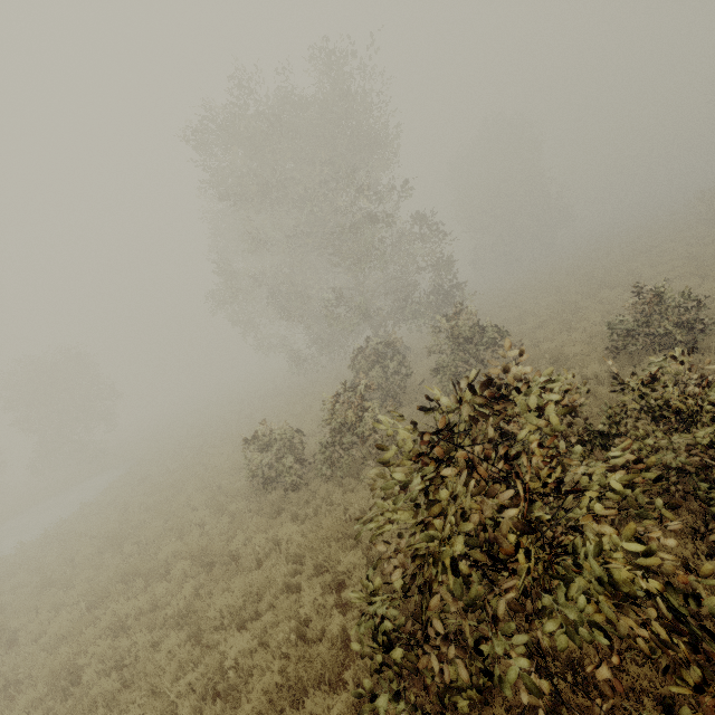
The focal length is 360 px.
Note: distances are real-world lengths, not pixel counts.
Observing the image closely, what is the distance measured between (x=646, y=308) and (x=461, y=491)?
898 cm

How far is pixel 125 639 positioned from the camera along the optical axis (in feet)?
23.3

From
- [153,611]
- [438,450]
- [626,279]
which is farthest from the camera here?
[626,279]

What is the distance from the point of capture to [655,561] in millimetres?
2414

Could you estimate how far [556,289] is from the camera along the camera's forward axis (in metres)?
22.1

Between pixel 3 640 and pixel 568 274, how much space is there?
32547 millimetres

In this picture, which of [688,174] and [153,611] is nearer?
[153,611]

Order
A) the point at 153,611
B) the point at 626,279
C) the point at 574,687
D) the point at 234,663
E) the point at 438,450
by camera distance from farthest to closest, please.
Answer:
the point at 626,279 → the point at 153,611 → the point at 234,663 → the point at 574,687 → the point at 438,450

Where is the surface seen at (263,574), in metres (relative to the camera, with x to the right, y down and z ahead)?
(-1.94, 4.47, 7.36)

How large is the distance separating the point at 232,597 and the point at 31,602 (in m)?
8.65

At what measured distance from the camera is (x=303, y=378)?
104 ft

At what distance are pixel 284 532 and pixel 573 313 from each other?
1529 cm

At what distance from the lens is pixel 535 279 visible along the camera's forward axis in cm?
2995

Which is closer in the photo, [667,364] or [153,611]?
[667,364]

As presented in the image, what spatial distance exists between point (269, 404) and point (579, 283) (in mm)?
21684

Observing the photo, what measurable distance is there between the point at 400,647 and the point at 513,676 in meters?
1.46

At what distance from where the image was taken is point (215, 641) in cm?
639

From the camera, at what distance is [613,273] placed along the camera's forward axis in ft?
66.9

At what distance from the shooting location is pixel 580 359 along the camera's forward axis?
11.1m

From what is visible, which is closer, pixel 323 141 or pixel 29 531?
pixel 323 141

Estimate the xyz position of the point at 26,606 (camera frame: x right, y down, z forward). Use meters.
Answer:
(-9.75, 7.32, 10.52)

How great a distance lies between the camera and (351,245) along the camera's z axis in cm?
1848
